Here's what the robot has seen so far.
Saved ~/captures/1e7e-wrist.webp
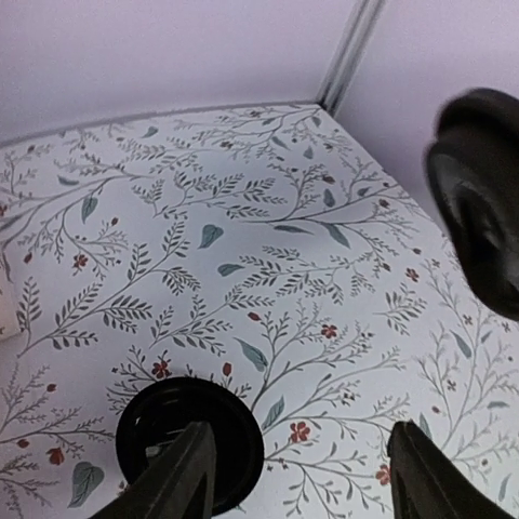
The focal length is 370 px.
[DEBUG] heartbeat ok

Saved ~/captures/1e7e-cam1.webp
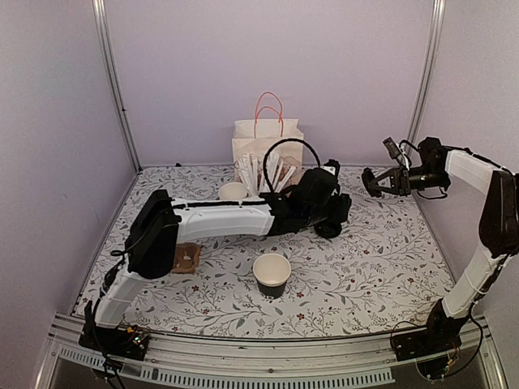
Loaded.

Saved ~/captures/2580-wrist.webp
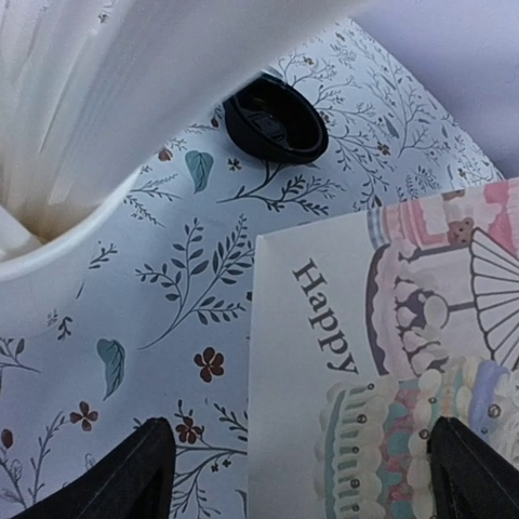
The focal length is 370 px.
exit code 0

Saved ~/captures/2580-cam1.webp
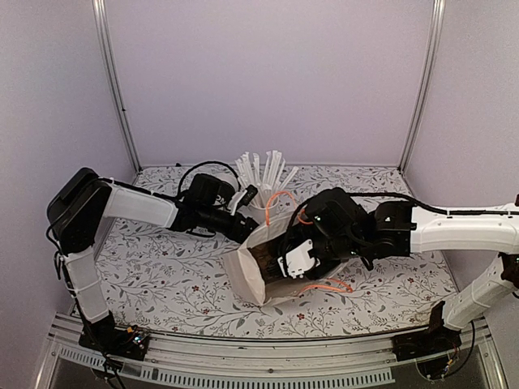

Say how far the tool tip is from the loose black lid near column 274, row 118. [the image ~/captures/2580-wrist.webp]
0.247 meters

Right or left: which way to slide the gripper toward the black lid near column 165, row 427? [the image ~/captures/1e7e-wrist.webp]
Left

